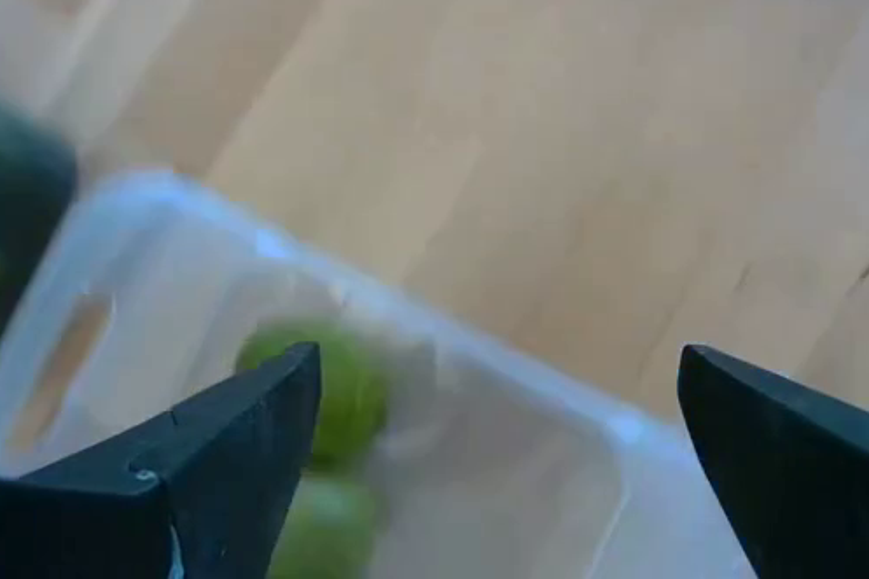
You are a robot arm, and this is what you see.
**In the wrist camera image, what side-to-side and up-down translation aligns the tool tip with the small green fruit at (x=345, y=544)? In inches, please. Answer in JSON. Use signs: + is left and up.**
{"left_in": 1.6, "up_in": -4.2}

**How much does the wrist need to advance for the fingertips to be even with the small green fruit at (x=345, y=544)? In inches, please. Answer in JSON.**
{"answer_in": 2.4}

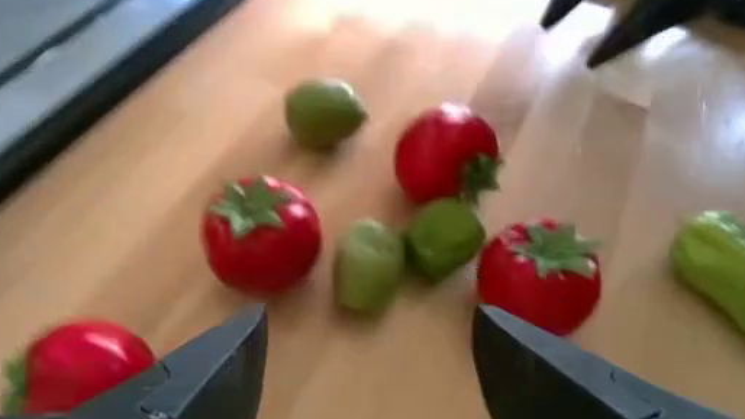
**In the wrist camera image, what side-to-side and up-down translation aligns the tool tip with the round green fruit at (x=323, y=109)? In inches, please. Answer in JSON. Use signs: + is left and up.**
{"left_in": 0.6, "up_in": 1.3}

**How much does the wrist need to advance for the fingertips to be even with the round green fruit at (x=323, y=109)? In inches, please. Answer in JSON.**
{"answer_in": 9.7}

